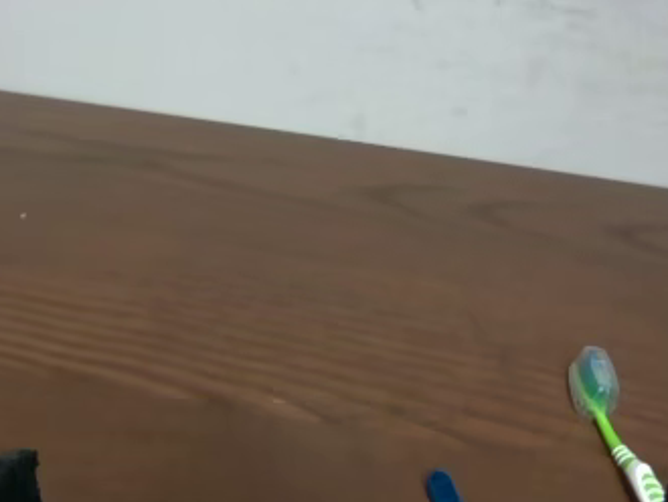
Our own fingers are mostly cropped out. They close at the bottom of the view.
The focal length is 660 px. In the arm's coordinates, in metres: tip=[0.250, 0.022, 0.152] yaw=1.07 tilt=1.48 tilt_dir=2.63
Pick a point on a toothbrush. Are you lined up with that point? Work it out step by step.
Toothbrush: pixel (592, 375)
Where the gripper would land if lowered vertically: below the image
Error right in the image ~ 0.149 m
Error up in the image ~ 0.193 m
Image right, in the arm's axes = (cos(yaw), sin(yaw)) = (cos(1.07), sin(1.07)) = (0.480, 0.877)
Image up, in the arm's axes = (-sin(yaw), cos(yaw)) = (-0.877, 0.480)
Move = error right * image right + error up * image up = 0.149 * (0.480, 0.877) + 0.193 * (-0.877, 0.480) = (-0.098, 0.223) m
New position = tip + move = (0.250, 0.022) + (-0.098, 0.223) = (0.152, 0.245) m
Distance to move = sqrt((-0.098)**2 + 0.223**2) = 0.244 m
Lined up (within 0.02 m)? 0.244 >= 0.02, so no
